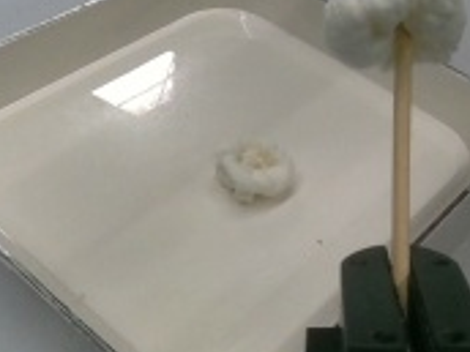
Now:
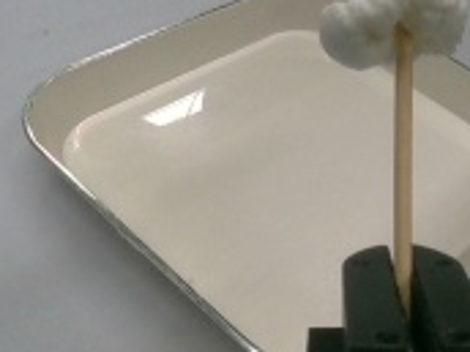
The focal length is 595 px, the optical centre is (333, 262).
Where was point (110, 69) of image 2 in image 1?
out of view
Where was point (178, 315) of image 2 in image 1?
[73, 335]
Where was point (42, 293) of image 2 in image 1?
out of view
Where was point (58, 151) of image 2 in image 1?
out of view
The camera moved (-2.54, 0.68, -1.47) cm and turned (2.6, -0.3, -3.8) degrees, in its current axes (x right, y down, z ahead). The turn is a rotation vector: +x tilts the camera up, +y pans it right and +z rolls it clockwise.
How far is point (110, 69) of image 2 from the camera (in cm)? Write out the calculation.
Match in image 1: out of view, so can't triangulate
Depth ≈ 21.2 cm
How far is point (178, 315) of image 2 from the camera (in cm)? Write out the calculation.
Match in image 1: (73, 335)
Lens distortion: small
Without the rotation = (73, 335) rotated by (-2.6, 0.3, 3.8) degrees = (70, 345)
Disparity in x = 70 − 178 = -108 px
Pixels from centre = 70 − 333 = -263 px
Depth = (focal length × move right − pixels from centre × move ahead) ÷ disparity = (595 × (-2.54) − (-263) × (-1.47)) ÷ (-108) = (-1511.3 − 386.61) ÷ (-108) = -1897.91 ÷ (-108) = 17.6 cm
